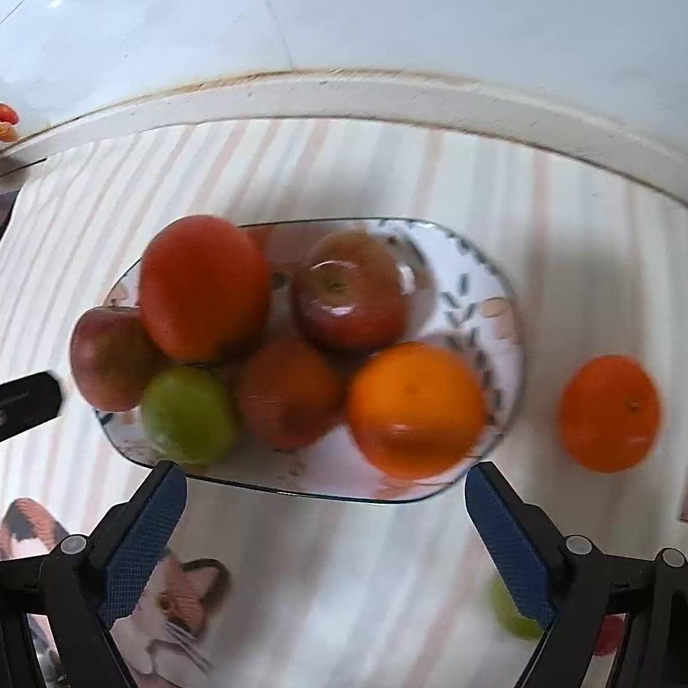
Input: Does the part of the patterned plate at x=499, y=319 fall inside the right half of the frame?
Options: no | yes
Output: yes
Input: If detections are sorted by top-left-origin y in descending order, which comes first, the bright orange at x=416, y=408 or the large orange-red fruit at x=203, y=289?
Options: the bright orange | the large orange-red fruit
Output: the bright orange
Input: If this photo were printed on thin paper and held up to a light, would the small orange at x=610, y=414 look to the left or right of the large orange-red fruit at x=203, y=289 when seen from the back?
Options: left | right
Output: left
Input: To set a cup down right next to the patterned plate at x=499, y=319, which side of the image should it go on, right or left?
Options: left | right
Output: right
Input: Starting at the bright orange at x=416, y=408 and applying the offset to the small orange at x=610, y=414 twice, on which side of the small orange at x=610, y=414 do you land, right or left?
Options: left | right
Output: right
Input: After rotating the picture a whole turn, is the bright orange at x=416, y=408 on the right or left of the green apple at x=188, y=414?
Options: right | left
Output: right
